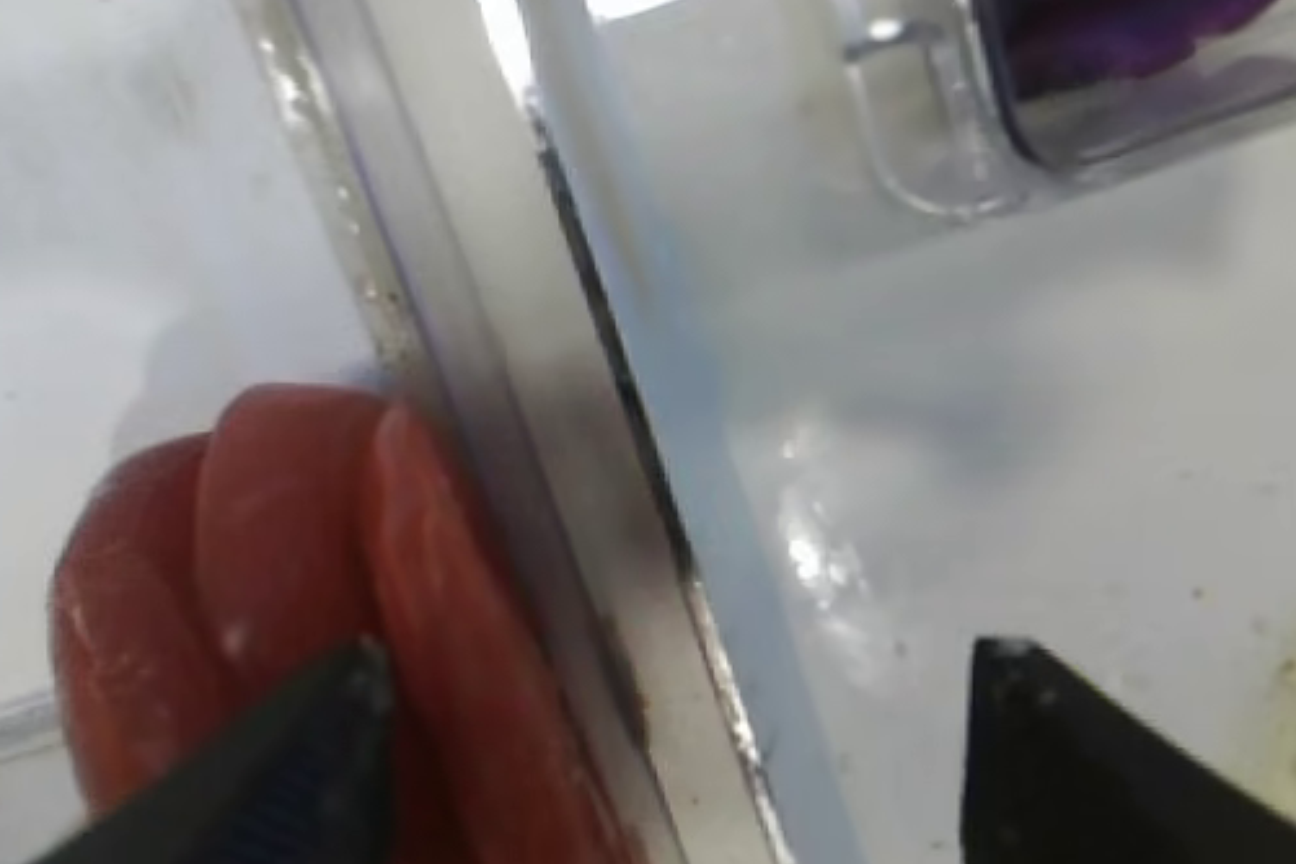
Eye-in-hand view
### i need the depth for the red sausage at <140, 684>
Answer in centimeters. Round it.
14

